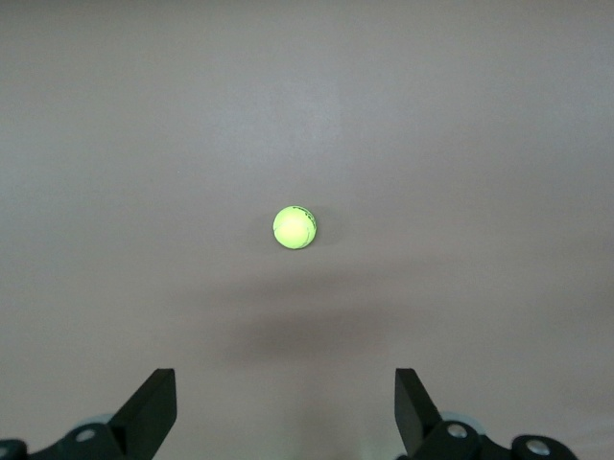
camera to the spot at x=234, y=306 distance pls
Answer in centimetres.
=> 56.0 centimetres.
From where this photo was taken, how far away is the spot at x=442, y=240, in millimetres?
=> 542 millimetres.
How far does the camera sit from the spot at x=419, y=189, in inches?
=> 20.8 inches.
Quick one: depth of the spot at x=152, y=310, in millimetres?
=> 557 millimetres.
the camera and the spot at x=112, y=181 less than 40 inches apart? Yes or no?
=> Yes.
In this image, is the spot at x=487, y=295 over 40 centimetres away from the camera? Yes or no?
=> Yes.
